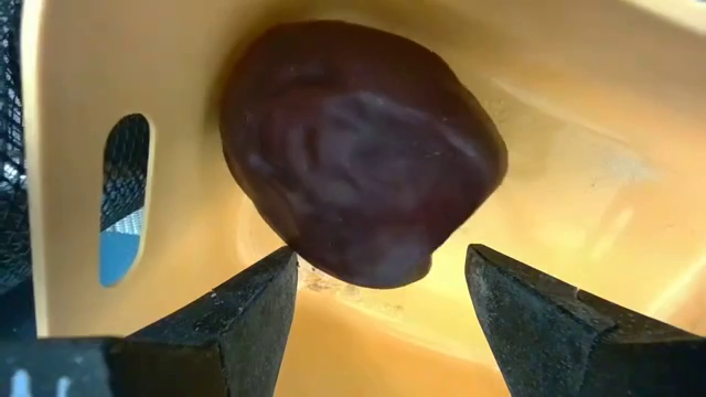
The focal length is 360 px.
[request] How far away does the small dark-red wrinkled fruit at [359, 149] sit from the point where this was shot?
(a) 22.8cm (b) 8.8cm (c) 14.1cm
[reply] (b)
[request] How much more distant from the viewpoint is pixel [462, 60] than pixel [380, 254]?
[reply] 2.3cm
[request] Give an estimate of the distance between the small dark-red wrinkled fruit at [359, 149] and pixel [432, 142].
(a) 1.8cm (b) 3.5cm (c) 6.7cm
[reply] (a)
[request] depth of pixel [633, 154]
(a) 12.2cm (b) 23.5cm
[reply] (a)
[request] If you measured straight from pixel [663, 232] to pixel [140, 92] with a ruler, what would you get?
(a) 17.6cm (b) 8.3cm
[reply] (a)
